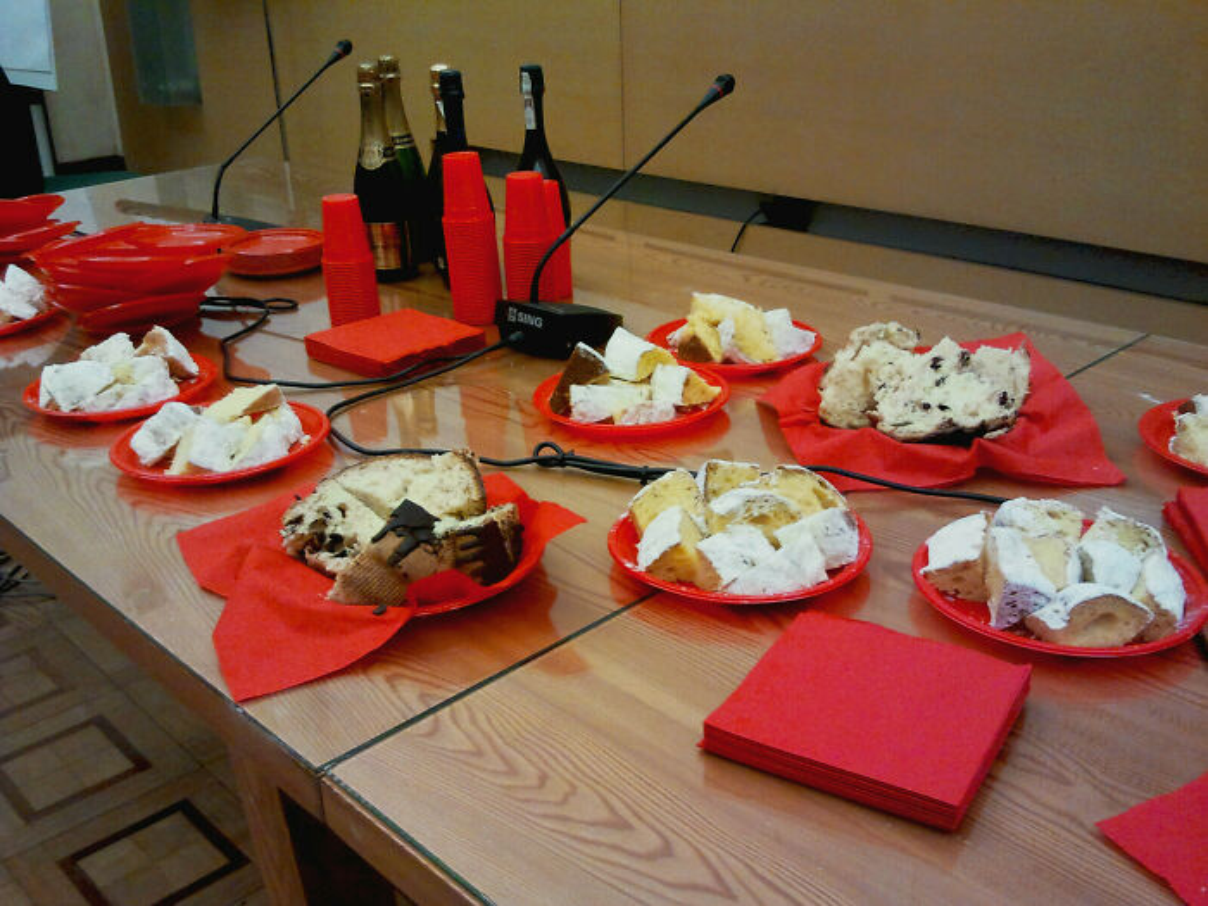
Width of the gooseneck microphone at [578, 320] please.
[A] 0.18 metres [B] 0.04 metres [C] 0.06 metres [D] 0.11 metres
D
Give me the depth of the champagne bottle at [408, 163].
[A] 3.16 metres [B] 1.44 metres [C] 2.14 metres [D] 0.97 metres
C
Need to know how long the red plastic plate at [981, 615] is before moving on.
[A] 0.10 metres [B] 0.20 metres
B
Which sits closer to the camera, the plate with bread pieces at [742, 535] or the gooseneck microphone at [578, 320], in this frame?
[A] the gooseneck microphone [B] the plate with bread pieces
B
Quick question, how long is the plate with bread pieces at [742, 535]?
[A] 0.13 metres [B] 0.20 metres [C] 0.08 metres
B
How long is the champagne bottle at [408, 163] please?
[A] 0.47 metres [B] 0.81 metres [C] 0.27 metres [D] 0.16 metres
C
